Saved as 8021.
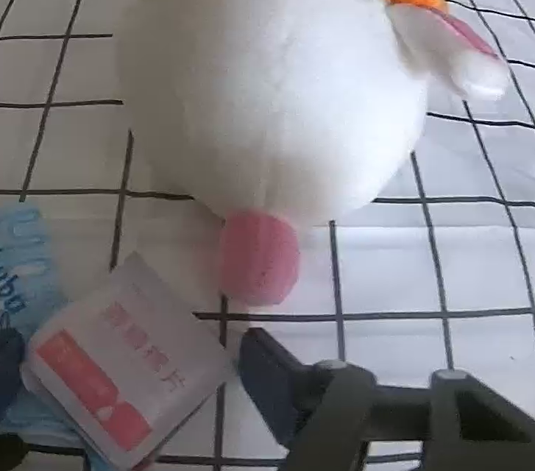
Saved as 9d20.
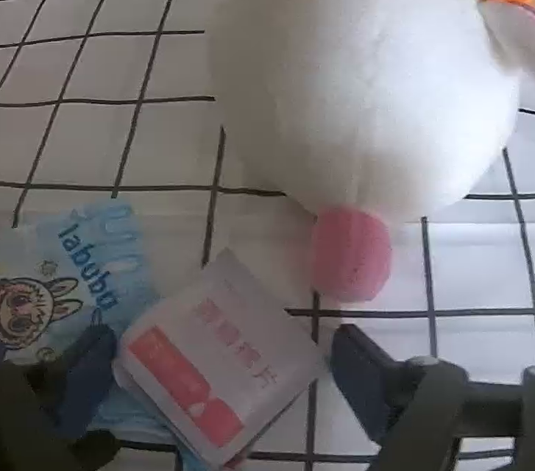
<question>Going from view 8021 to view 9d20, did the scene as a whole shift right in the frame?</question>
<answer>yes</answer>
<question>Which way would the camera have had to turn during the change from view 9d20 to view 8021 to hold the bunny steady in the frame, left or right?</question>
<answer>left</answer>
